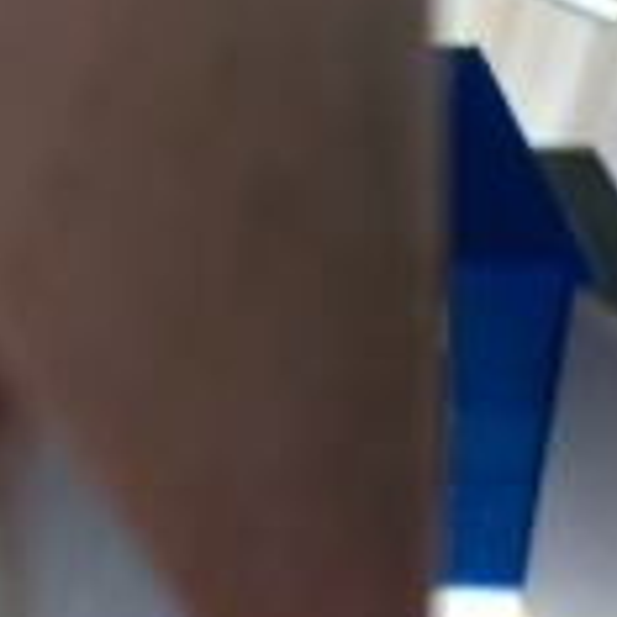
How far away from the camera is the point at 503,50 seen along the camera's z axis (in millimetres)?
568

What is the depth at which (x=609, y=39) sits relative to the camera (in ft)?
1.83

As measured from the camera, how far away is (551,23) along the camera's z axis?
55.6 cm

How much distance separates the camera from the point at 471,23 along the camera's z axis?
0.56 m

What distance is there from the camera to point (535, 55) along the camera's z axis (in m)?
0.57

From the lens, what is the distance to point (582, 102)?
581 millimetres

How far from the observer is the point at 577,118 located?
58.7 centimetres
